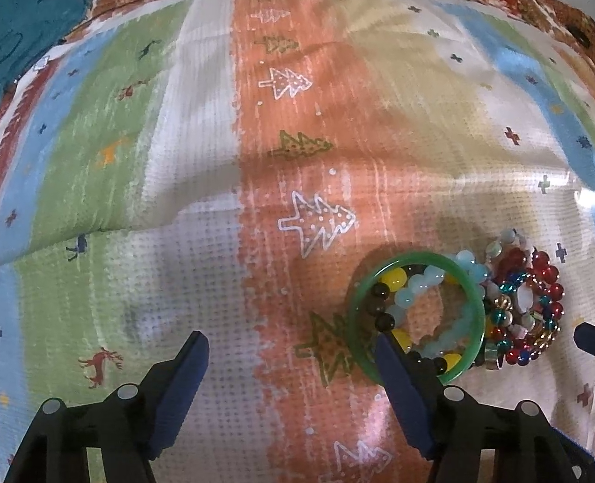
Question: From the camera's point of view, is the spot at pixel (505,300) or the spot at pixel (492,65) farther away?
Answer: Farther: the spot at pixel (492,65)

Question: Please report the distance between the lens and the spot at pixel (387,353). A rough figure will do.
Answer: It's about 4 in away.

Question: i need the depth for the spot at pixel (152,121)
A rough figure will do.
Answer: Its depth is about 8 in.

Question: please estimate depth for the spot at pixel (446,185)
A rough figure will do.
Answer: 7 in.

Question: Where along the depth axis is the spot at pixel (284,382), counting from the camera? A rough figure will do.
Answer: That's 5 in.

